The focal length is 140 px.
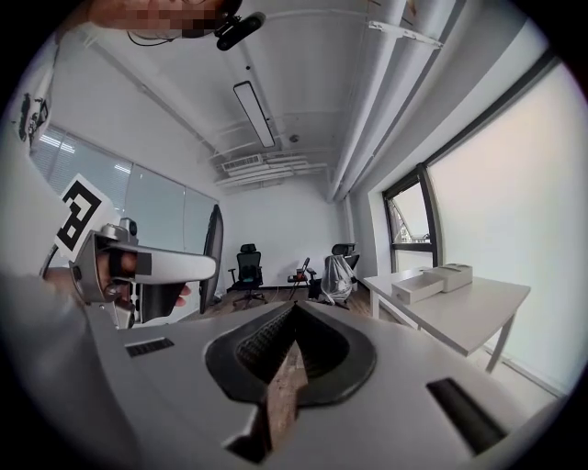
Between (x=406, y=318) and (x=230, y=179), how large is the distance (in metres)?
4.004

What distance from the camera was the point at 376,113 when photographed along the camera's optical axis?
83.2 centimetres

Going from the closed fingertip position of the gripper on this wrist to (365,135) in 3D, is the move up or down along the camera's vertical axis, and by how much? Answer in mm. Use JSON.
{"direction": "up", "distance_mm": 1048}

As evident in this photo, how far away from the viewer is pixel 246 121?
6.828 feet

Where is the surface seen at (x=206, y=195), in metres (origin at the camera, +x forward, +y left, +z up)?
(2.752, 2.012, 0.840)

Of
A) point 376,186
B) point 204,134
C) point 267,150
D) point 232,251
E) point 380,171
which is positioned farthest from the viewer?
point 232,251

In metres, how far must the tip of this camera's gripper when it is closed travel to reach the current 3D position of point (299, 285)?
3.184

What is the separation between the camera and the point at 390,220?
75.72 inches

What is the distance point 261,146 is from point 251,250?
2.297m

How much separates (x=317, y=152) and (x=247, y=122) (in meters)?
1.644

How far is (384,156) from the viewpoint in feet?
4.530

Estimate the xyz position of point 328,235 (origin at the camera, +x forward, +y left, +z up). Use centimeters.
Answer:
(309.9, -73.8, -6.9)

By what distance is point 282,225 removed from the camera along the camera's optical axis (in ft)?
10.662

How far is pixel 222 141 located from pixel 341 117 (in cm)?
241.8

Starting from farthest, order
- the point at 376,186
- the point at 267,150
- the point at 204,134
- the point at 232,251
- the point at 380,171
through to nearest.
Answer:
the point at 232,251 > the point at 267,150 > the point at 204,134 > the point at 376,186 > the point at 380,171

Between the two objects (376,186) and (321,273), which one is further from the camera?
(321,273)

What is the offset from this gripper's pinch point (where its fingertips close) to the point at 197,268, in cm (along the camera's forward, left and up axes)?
(1.2, 9.1, 1.7)

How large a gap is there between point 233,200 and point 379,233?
11.283 feet

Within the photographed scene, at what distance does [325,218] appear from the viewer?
10.301ft

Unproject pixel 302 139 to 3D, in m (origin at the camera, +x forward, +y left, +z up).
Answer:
(2.607, -0.143, 1.947)

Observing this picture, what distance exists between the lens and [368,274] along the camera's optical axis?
7.459 feet

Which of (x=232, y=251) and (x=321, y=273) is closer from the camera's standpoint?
(x=321, y=273)

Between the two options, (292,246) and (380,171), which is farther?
(292,246)

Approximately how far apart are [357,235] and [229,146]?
11.085 ft

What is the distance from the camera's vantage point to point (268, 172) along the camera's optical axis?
2892 millimetres

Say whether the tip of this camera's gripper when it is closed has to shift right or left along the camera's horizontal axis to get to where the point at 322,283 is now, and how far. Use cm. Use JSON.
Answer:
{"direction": "right", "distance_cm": 35.5}

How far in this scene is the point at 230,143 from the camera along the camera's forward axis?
8.394 feet
